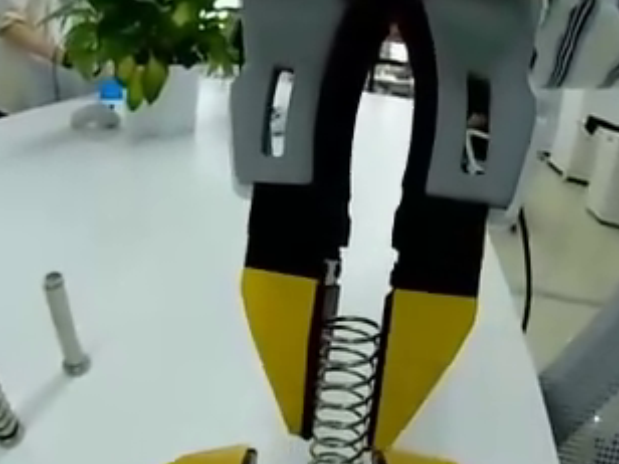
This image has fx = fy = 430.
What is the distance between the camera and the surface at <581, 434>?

About 19.1 cm.

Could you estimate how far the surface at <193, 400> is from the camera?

About 19.5 cm.

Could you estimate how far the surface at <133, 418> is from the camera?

About 17.9 cm.

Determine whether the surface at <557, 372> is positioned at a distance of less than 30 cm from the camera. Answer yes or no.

Yes.

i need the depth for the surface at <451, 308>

About 9.5 cm.

